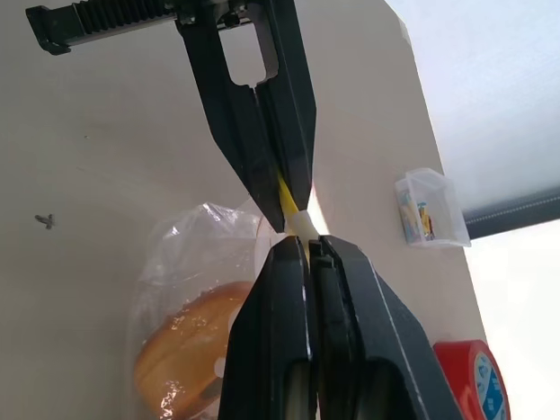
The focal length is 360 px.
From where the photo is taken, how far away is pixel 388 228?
0.469m

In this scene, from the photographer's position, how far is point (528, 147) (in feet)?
2.798

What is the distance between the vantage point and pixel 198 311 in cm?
16.2

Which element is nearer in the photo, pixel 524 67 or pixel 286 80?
pixel 286 80

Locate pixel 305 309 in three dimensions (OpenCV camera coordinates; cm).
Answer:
(0.5, 1.8, 6.4)

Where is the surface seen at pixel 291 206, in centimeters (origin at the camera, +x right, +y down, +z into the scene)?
(0.4, -0.1, 12.0)

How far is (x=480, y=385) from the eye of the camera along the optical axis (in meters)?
0.409

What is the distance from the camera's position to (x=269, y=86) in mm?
115

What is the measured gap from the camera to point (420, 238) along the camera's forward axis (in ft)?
1.507

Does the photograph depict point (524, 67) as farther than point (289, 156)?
Yes

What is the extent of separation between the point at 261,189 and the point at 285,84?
0.035 meters

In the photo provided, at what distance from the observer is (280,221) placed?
0.126 m

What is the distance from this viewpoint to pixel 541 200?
2.732 feet

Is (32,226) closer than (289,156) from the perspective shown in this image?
No

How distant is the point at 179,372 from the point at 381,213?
0.362m

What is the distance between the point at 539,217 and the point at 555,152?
0.507 ft

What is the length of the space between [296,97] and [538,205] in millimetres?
937

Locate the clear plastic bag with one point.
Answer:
[193,252]
